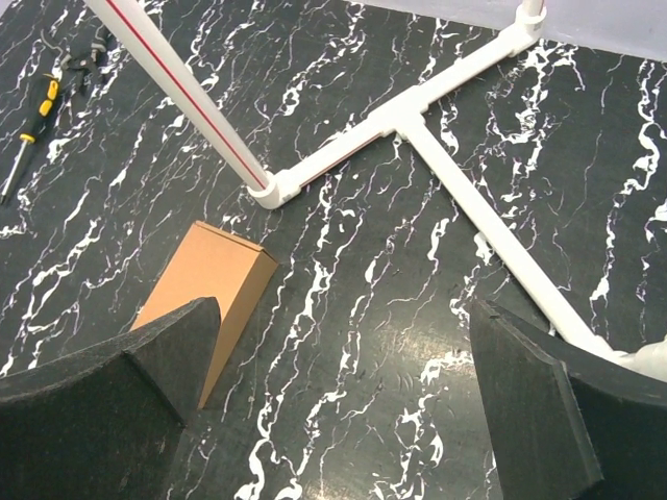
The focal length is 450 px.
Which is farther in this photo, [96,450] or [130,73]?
[130,73]

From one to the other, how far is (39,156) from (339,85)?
1.449ft

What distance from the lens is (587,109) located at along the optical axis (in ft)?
1.685

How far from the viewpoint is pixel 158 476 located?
10.7 cm

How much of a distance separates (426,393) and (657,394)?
0.411m

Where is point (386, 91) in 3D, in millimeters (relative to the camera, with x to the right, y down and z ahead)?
(69, -205, 582)

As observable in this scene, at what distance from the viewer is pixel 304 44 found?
63.6 centimetres

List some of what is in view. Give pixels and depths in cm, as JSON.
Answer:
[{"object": "screwdriver", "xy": [28, 141], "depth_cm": 67.3}]

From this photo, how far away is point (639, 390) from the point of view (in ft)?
0.220

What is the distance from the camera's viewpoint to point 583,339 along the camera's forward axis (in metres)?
0.411

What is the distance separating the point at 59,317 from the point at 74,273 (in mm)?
56

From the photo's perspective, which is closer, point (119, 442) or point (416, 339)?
point (119, 442)

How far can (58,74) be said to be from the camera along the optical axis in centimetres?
71.7

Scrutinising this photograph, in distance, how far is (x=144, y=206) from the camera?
603 millimetres

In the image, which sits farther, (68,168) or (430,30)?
(68,168)

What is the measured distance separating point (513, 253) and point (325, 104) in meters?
0.309

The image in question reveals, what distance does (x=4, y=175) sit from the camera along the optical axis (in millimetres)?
673

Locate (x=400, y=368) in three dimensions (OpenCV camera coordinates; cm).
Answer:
(7.1, 12.3, 46.6)
